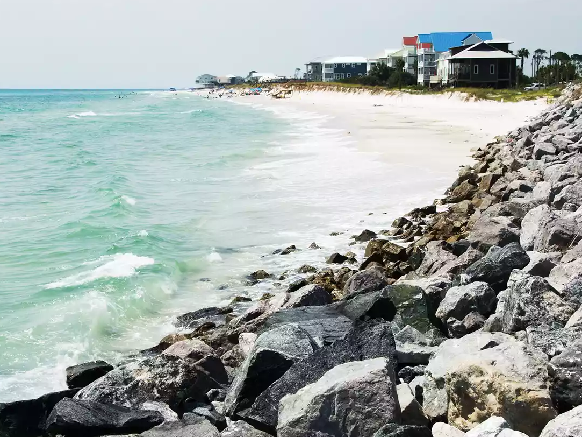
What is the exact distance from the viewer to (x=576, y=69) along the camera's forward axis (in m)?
57.4

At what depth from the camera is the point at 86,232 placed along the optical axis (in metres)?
14.1

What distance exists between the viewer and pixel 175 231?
14.3m

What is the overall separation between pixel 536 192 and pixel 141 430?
7.74 metres

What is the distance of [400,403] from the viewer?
4.09 meters

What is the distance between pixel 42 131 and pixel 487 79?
35995mm

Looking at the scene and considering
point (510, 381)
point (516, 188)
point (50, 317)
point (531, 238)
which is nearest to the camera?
point (510, 381)

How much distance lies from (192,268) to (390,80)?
68138 mm

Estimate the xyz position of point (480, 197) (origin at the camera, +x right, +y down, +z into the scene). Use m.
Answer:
(3.76, -0.42, 13.07)

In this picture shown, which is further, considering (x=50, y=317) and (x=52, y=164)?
(x=52, y=164)

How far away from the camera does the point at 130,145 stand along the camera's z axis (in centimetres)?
3466

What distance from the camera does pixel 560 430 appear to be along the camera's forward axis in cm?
334

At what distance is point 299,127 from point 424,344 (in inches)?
1518

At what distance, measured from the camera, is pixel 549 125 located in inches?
745

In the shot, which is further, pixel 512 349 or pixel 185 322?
pixel 185 322

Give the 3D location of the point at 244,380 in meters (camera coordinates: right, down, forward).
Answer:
(-0.37, 1.27, 5.11)

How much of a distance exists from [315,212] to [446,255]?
7292 millimetres

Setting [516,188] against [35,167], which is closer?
[516,188]

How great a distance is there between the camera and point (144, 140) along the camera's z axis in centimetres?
3776

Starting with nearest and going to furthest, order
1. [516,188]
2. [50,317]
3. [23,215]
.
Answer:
[50,317] < [516,188] < [23,215]

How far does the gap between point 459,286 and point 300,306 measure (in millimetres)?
1840

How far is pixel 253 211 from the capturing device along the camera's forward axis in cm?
1603

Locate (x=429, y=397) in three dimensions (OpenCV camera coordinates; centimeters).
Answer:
(91, 118, 430)
